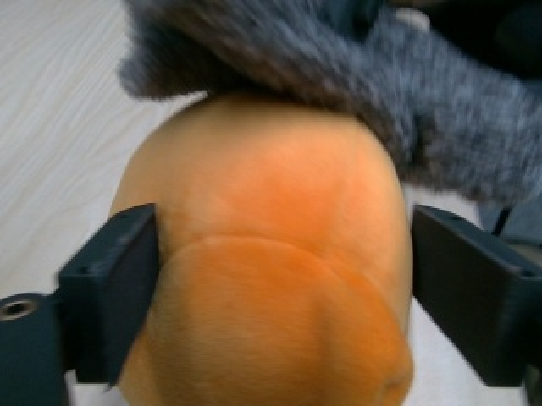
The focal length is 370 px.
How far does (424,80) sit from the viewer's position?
0.411 ft

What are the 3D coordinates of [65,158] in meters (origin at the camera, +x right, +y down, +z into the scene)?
(-0.149, -0.033, 0.258)

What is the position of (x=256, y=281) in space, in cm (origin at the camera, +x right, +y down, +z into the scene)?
(-0.3, 1.6, 7.7)

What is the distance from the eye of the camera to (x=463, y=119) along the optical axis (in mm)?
121

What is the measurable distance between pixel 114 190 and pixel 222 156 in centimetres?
17.7

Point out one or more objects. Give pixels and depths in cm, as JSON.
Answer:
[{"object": "grey cloth", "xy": [415, 109], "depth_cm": 12.1}, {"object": "plush", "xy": [273, 254], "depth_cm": 7.8}]

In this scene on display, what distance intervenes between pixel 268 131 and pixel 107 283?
5.1cm

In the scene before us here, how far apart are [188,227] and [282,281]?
25mm

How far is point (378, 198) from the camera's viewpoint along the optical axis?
0.087 metres

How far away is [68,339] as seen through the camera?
6.3 centimetres

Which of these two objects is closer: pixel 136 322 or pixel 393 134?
pixel 136 322

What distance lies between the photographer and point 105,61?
34.7 cm

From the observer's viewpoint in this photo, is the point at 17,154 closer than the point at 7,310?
No

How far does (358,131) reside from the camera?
11.1 cm

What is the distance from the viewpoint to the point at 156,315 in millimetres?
81

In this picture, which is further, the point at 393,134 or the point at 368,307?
the point at 393,134

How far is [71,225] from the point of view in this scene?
0.218 metres

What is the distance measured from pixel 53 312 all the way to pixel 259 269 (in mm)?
39
